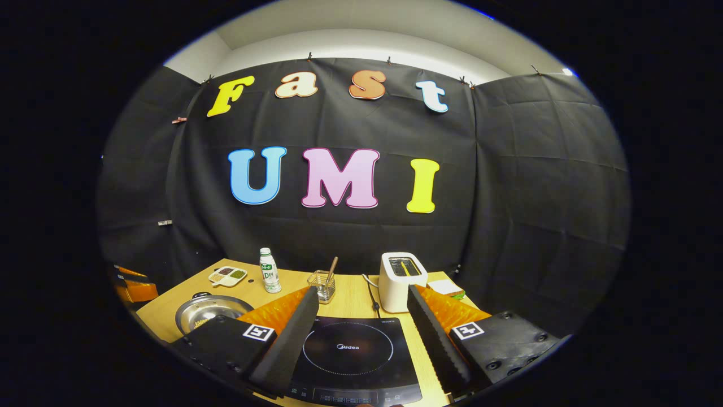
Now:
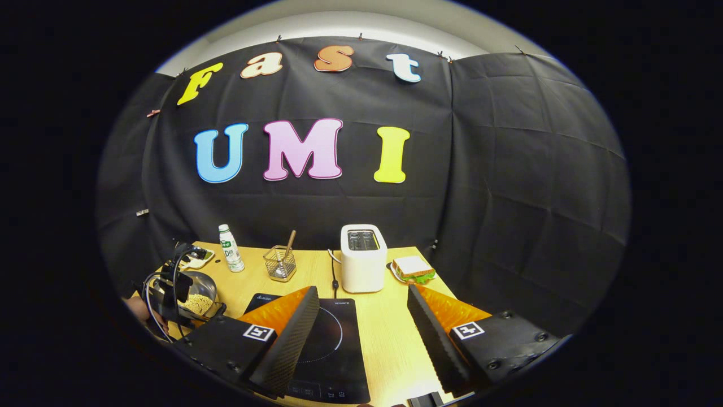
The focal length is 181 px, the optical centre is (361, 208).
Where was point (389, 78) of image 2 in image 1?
[419, 108]
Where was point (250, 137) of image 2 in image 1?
[288, 162]
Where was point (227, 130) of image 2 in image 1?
[264, 152]
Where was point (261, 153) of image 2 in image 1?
[299, 179]
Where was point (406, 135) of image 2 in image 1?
[436, 167]
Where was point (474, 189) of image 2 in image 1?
[497, 216]
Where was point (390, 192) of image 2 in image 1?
[420, 221]
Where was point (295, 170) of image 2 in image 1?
[333, 199]
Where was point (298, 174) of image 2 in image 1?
[336, 202]
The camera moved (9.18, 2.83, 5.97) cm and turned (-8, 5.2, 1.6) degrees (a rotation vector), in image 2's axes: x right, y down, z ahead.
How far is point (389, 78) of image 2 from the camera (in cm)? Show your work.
Same point in image 1: (419, 108)
Lens distortion: too large to triangulate
Depth ≈ 75.2 cm
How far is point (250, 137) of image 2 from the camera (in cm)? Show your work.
Same point in image 1: (288, 162)
Lens distortion: too large to triangulate
Depth ≈ 69.4 cm
